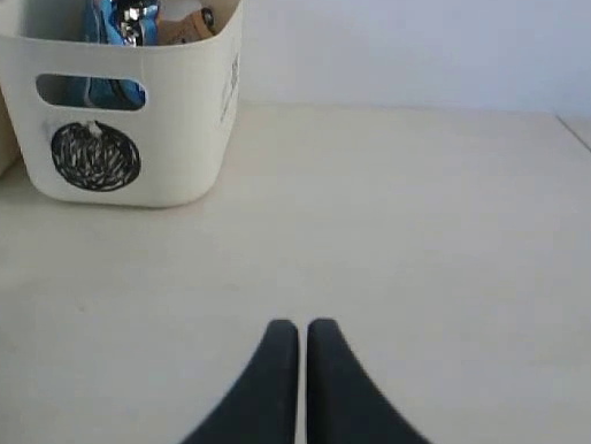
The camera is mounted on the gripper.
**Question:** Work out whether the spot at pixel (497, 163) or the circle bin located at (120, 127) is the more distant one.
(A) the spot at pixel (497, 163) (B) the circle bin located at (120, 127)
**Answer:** (A)

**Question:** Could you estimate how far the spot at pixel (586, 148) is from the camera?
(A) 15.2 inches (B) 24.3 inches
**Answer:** (B)

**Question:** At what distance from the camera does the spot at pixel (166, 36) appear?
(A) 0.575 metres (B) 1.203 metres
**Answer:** (A)

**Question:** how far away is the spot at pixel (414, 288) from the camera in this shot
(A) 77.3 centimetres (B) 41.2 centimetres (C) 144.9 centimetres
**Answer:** (B)

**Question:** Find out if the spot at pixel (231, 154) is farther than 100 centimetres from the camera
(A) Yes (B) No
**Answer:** (B)

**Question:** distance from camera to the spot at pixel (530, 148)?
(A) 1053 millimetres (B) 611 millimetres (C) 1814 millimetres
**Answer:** (B)

